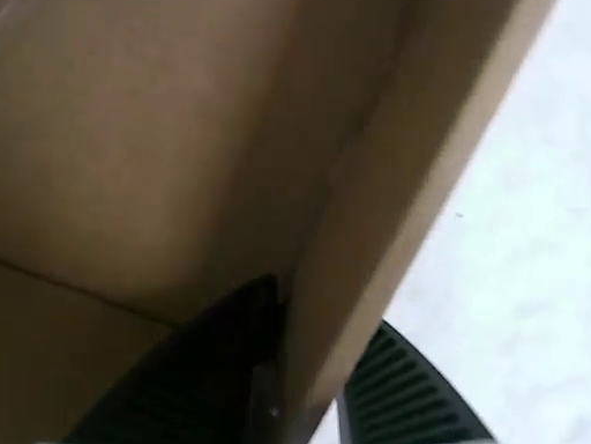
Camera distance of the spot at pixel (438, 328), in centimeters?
Around 14.7 cm
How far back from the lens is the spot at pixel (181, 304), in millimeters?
Around 139 mm
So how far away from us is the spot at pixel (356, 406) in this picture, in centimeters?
Around 9.2 cm
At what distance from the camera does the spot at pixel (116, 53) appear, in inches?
Around 4.6 in
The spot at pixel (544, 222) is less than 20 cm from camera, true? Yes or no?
Yes
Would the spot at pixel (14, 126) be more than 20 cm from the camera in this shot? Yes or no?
No
